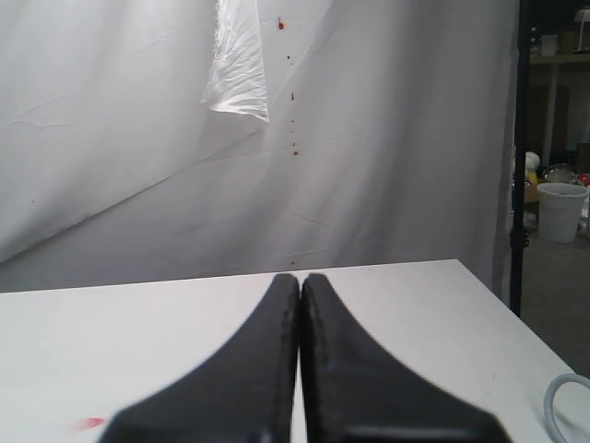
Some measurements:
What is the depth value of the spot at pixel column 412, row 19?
86.4 cm
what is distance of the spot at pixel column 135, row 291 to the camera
63.7 cm
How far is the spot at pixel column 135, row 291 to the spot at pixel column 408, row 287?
37.8 cm
